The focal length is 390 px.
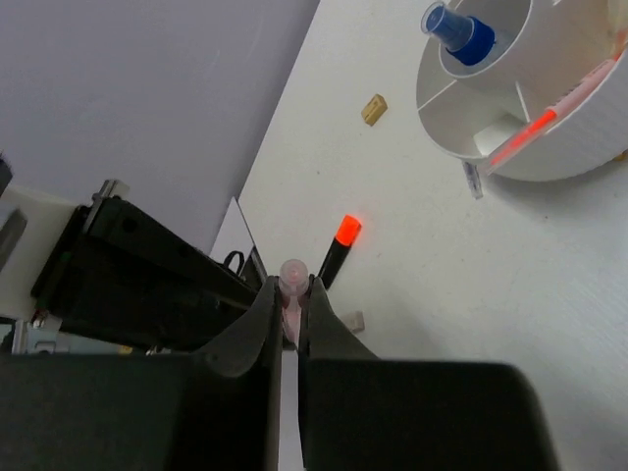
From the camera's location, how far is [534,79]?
22.5cm

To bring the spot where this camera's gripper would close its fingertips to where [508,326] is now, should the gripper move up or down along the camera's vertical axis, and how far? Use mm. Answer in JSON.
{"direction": "down", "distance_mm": 52}

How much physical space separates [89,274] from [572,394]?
30.8 cm

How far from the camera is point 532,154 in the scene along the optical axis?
0.753 ft

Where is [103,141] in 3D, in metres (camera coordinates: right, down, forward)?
(-0.402, -0.190, 0.727)

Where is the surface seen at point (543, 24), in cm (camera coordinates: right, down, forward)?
(12.6, -12.0, 20.9)

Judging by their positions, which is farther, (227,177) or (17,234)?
(227,177)

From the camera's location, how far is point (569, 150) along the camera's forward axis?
22.8 cm

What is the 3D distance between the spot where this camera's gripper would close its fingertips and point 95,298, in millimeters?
100

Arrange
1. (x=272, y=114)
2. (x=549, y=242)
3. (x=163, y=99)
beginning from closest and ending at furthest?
1. (x=549, y=242)
2. (x=163, y=99)
3. (x=272, y=114)

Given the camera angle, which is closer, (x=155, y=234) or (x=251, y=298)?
(x=155, y=234)

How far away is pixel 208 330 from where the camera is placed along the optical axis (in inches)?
8.14

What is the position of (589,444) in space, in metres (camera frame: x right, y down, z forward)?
(0.180, 0.133, 0.249)

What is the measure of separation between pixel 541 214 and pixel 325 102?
1.317ft

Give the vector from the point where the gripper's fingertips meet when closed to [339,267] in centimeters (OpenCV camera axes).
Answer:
(3.9, 1.8, 35.6)

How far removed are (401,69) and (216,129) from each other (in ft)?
1.472

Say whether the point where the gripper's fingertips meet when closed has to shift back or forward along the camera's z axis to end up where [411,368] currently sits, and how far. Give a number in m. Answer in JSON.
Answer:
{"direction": "back", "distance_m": 0.116}

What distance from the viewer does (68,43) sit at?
622mm

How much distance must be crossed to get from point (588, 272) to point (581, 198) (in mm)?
54

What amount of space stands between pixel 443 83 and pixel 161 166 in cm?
64.2

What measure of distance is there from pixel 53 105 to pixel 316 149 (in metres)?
0.471

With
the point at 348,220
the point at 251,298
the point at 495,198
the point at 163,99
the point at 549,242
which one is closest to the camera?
the point at 251,298

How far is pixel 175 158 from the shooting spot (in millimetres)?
795

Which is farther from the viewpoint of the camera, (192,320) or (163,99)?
(163,99)

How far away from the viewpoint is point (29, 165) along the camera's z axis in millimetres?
705

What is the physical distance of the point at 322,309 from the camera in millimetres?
106

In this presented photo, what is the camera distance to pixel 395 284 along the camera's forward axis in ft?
1.375
